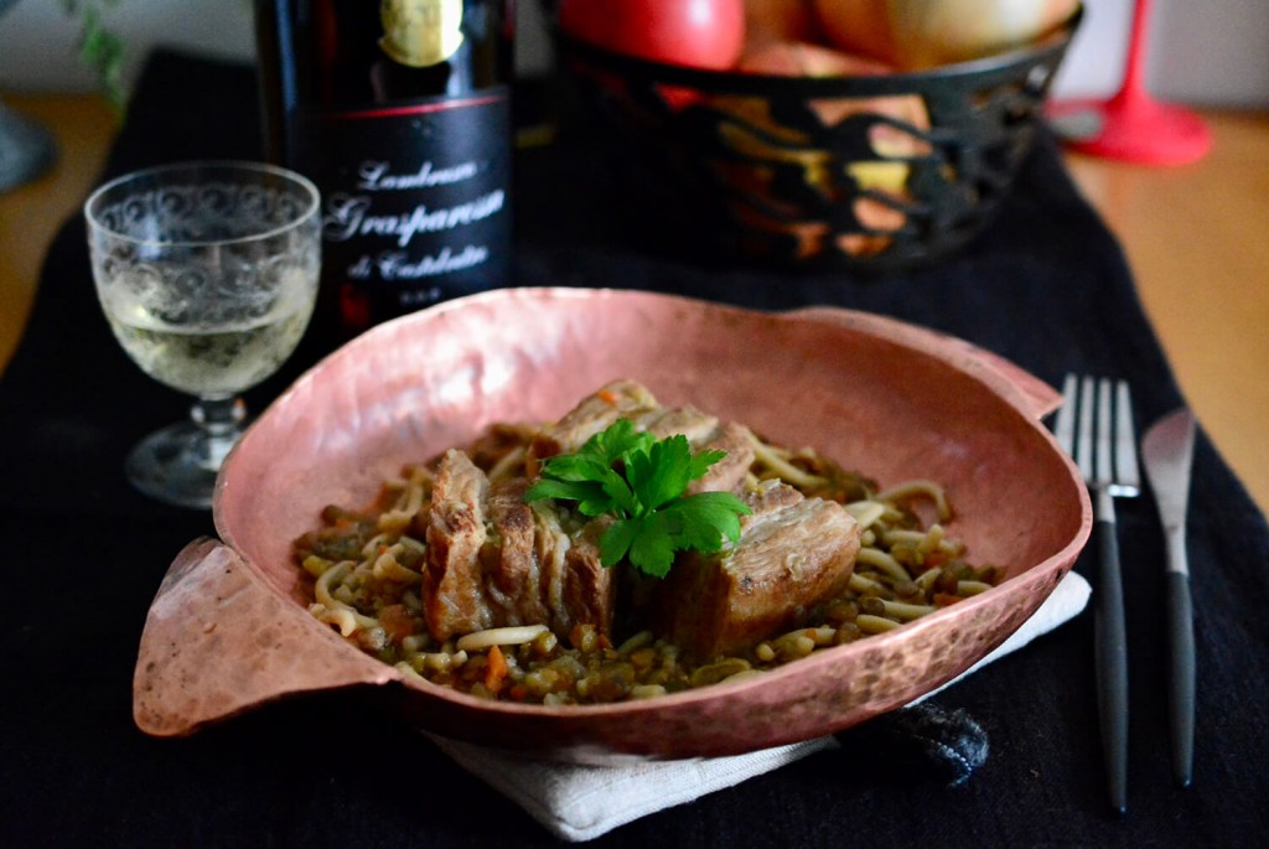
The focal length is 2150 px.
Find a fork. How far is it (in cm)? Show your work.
Pixel: (1107, 481)
Edge pixels: (1096, 378), (1122, 812)
Apparent size = sqrt((1122 - 1096)^2 + (812 - 378)^2) = 435 px
Physical size: about 14.8 cm
Distance = focal length * physical size / apparent size = 2150 * 14.8 / 435 = 73.1 cm
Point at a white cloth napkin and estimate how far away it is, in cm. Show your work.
Pixel: (678, 781)
Edge pixels: (521, 806), (1084, 602)
Apparent size = sqrt((1084 - 521)^2 + (806 - 602)^2) = 599 px
Physical size: about 16.3 cm
Distance = focal length * physical size / apparent size = 2150 * 16.3 / 599 = 58.5 cm
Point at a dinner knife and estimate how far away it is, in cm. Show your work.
Pixel: (1171, 514)
Edge pixels: (1169, 415), (1186, 786)
Apparent size = sqrt((1186 - 1169)^2 + (786 - 415)^2) = 371 px
Physical size: about 12.3 cm
Distance = focal length * physical size / apparent size = 2150 * 12.3 / 371 = 71.3 cm
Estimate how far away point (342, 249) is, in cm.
77.2
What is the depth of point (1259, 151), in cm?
106.4
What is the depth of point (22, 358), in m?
0.819
